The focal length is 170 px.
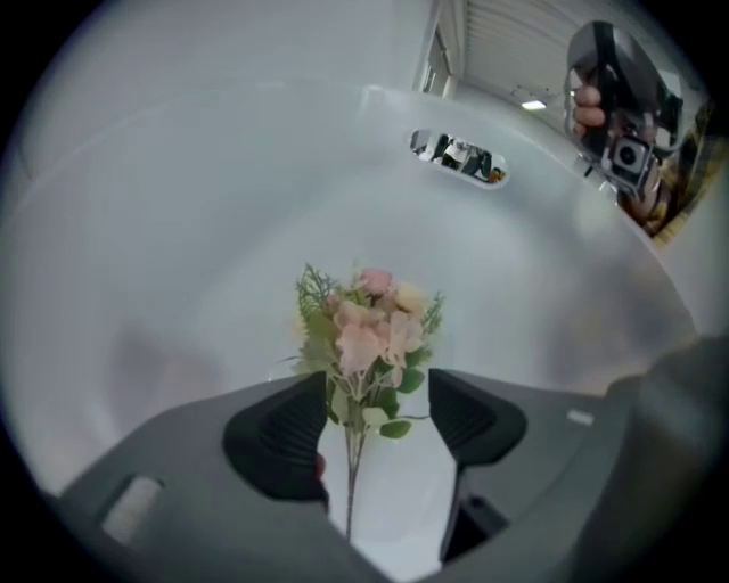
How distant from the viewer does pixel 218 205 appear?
317 mm

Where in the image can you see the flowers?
(362,330)

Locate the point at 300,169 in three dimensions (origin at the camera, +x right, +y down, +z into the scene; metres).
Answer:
(-0.189, -0.336, 0.394)

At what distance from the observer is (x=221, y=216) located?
1.085 ft

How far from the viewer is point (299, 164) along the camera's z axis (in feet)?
1.29

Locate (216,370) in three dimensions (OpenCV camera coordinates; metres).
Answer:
(-0.308, 0.161, 0.261)

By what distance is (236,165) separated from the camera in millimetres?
308

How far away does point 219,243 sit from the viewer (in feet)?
1.07

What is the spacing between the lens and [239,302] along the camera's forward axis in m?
0.31

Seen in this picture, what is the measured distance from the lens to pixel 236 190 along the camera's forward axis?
1.108ft

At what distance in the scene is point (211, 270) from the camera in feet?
1.04
